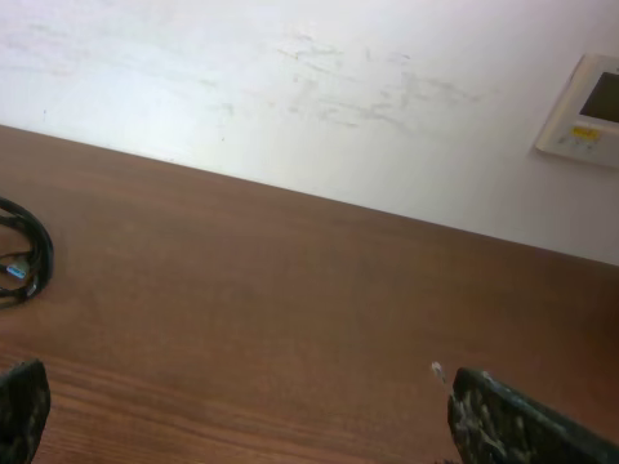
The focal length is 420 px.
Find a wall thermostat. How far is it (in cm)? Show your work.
Pixel: (613, 103)
Opposite edges: (594, 162), (618, 59)
Span in pixels = √((618 - 594)² + (162 - 59)²) = 106 px
Actual span ≈ 12.9 cm
Depth = focal length · actual span / span in pixels = 420 · 12.9 / 106 = 51.1 cm
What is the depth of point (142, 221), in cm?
47.0
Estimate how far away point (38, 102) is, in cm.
60.5
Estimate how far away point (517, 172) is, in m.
0.587
